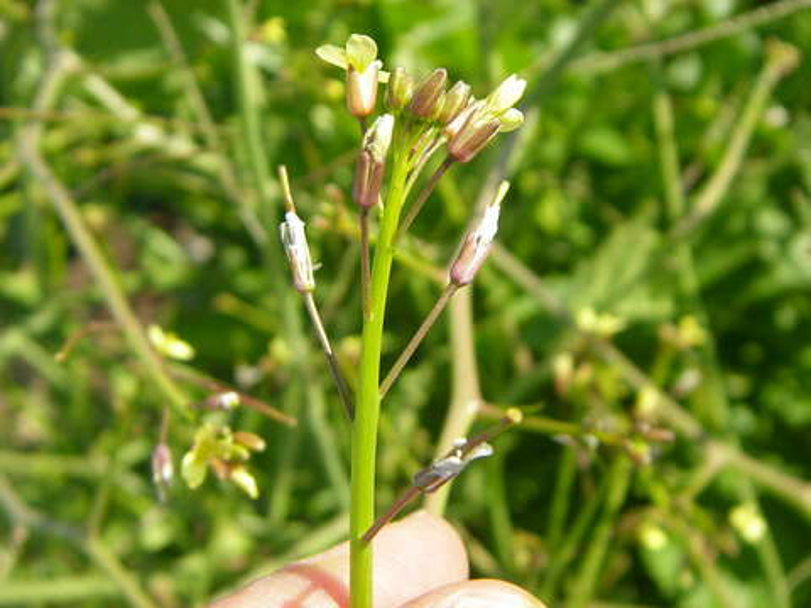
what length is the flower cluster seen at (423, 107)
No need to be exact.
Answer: Around 18 millimetres.
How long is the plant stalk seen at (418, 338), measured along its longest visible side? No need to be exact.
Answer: Around 11 millimetres.
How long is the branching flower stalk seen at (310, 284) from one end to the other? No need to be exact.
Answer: Around 22 millimetres.
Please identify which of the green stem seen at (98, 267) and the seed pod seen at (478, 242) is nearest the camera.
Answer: The seed pod.
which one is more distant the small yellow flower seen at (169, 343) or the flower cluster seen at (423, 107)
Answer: The small yellow flower.
